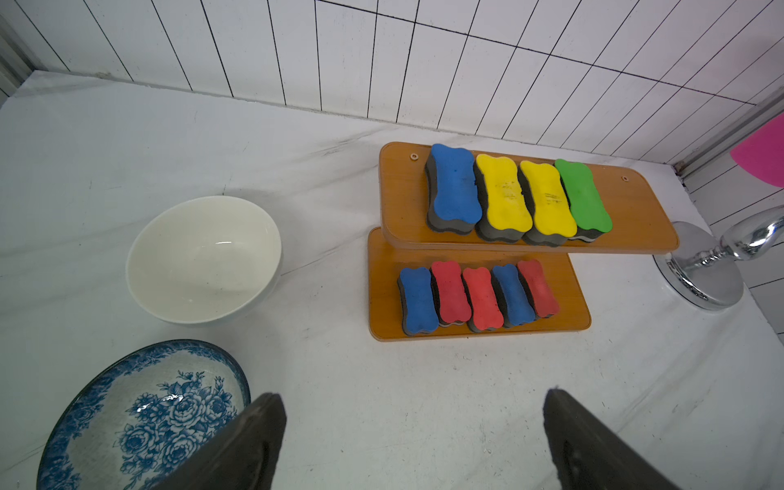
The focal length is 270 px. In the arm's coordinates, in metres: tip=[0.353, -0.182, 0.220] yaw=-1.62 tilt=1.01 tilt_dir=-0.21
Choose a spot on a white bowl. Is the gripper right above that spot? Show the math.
White bowl: at (204, 258)
Spot straight below the gripper: (354, 410)
Error right in the picture ~ -0.170 m
Error up in the picture ~ 0.133 m
Picture right, in the arm's axes = (cos(yaw), sin(yaw)) = (cos(-1.62), sin(-1.62)) = (-0.049, -0.999)
Picture up, in the arm's axes = (-sin(yaw), cos(yaw)) = (0.999, -0.049)
Move = error right * picture right + error up * picture up = -0.170 * (-0.049, -0.999) + 0.133 * (0.999, -0.049) = (0.141, 0.163) m
Goal = tip + move = (0.353, -0.182) + (0.141, 0.163) = (0.494, -0.019) m
Length of the move = sqrt(0.141**2 + 0.163**2) = 0.216 m
Lined up (within 0.02 m)? 0.216 >= 0.02, so no
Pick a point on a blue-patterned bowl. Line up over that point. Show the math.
Blue-patterned bowl: at (140, 419)
Spot straight below the gripper: (354, 410)
Error right in the picture ~ -0.171 m
Error up in the picture ~ -0.005 m
Picture right, in the arm's axes = (cos(yaw), sin(yaw)) = (cos(-1.62), sin(-1.62)) = (-0.049, -0.999)
Picture up, in the arm's axes = (-sin(yaw), cos(yaw)) = (0.999, -0.049)
Move = error right * picture right + error up * picture up = -0.171 * (-0.049, -0.999) + (-0.005) * (0.999, -0.049) = (0.003, 0.171) m
Goal = tip + move = (0.353, -0.182) + (0.003, 0.171) = (0.356, -0.011) m
Length of the move = sqrt(0.003**2 + 0.171**2) = 0.171 m
Lined up already (within 0.02 m)? 0.171 >= 0.02, so no
